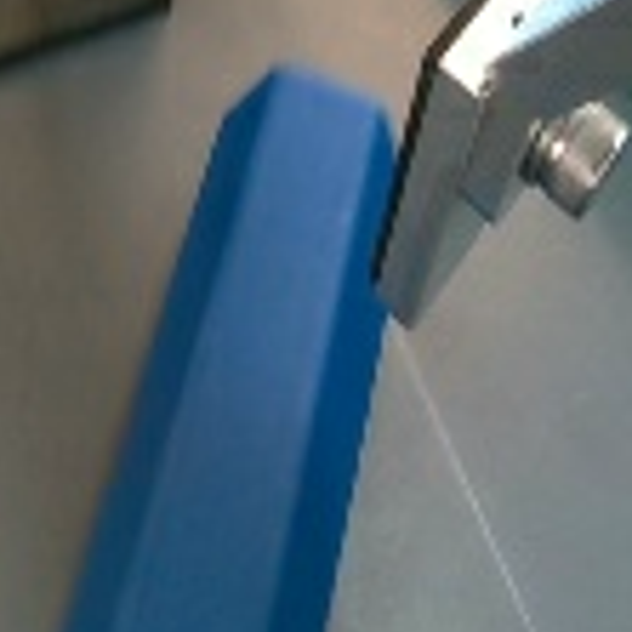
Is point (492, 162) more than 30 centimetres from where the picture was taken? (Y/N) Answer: N.
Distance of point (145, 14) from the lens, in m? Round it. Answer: About 0.27 metres.
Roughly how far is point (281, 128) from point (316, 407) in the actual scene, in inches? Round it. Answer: About 2 inches.
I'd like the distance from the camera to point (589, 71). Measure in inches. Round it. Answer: About 4 inches.
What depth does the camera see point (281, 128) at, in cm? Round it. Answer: About 21 centimetres.
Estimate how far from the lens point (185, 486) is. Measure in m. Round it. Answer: About 0.17 metres.
